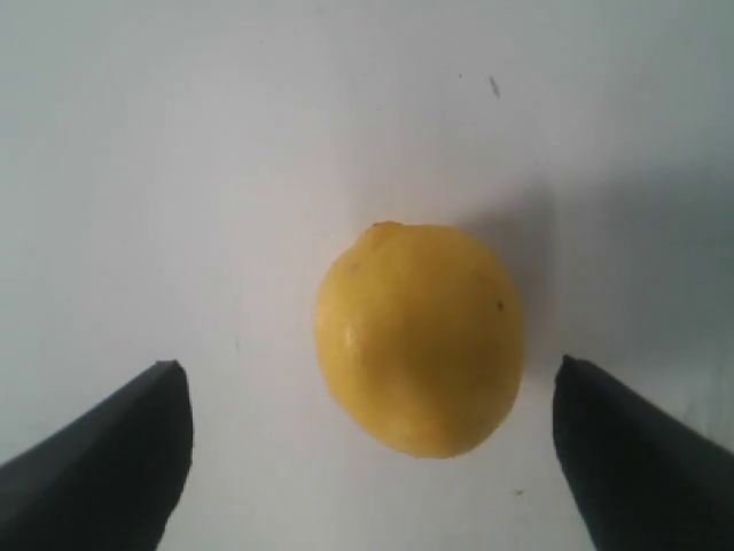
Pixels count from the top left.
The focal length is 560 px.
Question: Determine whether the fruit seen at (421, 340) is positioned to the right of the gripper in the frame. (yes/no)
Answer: Yes.

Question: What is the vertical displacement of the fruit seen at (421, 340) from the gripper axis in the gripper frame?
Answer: The fruit seen at (421, 340) is 5 mm up.

